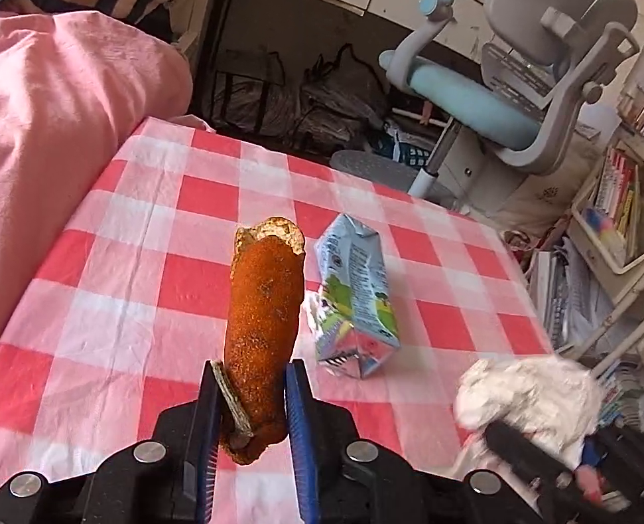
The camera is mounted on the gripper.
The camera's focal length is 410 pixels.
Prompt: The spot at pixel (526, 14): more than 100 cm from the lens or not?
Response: no

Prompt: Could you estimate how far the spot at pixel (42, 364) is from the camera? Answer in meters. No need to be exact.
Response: The spot at pixel (42, 364) sits about 0.19 m away.

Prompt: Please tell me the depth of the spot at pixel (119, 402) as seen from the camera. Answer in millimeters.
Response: The depth is 196 mm.

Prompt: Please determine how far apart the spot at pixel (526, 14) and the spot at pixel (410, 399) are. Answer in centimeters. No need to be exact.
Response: It comes to 71 cm.

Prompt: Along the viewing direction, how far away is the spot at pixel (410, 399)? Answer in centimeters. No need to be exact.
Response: Its depth is about 29 cm.

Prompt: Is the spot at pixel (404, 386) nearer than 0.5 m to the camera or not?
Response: yes

